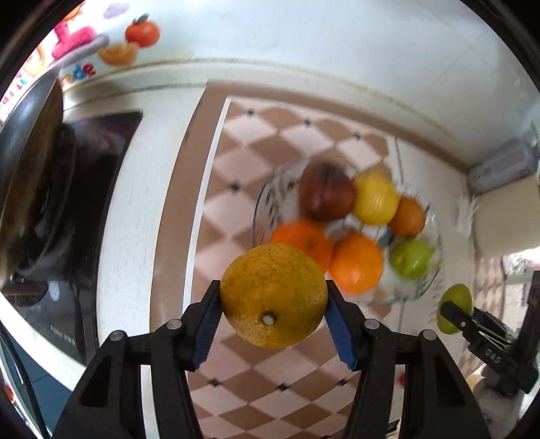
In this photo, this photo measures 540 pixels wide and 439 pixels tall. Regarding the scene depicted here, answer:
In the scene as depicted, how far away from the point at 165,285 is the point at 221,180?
0.462 feet

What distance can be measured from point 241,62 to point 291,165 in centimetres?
18.8

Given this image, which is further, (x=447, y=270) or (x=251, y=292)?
(x=447, y=270)

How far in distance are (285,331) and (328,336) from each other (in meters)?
0.17

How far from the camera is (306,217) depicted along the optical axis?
211 mm

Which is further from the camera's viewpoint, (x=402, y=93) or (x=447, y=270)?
(x=447, y=270)

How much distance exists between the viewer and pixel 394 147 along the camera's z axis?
11.47 inches

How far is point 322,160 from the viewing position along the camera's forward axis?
263mm

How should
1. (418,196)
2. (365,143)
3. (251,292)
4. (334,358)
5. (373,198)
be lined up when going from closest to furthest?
(251,292) < (373,198) < (334,358) < (418,196) < (365,143)

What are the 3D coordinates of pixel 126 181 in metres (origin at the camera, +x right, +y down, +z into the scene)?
(-0.193, -0.064, 0.221)

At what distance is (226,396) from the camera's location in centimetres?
19.1

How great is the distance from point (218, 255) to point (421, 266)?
24.1cm

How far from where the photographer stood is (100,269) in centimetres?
19.6

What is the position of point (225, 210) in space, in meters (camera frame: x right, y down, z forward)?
(-0.052, -0.021, 0.233)

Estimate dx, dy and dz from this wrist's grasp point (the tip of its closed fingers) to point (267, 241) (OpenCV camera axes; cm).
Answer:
(-0.4, -2.2, 8.3)

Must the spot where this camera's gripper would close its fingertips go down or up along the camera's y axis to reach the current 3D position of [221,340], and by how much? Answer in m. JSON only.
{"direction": "down", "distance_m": 0.091}

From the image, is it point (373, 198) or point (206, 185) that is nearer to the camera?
point (373, 198)

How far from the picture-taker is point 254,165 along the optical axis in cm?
24.8

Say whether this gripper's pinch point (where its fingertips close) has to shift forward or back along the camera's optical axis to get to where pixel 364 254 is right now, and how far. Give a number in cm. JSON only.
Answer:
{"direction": "forward", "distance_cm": 5.5}

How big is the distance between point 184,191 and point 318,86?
251mm

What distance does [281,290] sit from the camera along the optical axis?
8.4 centimetres

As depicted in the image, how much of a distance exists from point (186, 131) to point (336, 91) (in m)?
0.23

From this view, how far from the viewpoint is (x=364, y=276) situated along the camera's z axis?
0.18 meters

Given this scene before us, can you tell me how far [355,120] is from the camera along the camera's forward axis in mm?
287

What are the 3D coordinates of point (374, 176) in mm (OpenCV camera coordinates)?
(114, -58, 204)

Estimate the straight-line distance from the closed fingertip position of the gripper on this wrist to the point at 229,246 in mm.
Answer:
108

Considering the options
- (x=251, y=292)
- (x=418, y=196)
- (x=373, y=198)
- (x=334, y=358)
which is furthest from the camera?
(x=418, y=196)
